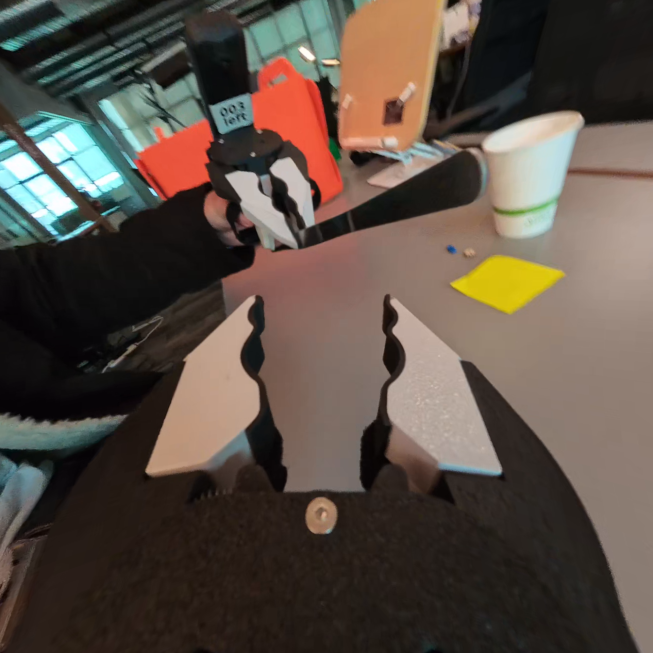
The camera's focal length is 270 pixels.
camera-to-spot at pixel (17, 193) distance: 176 inches
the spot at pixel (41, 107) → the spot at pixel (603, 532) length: 299 inches
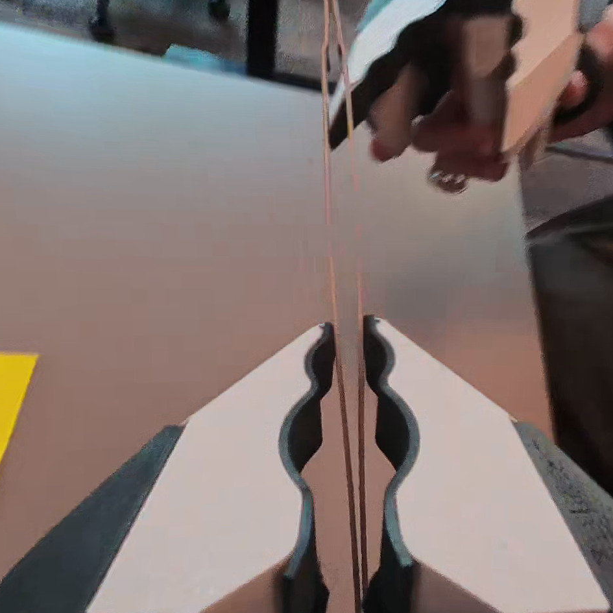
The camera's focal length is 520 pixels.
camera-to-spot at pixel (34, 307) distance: 13 inches
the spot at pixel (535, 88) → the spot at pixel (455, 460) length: 7 inches
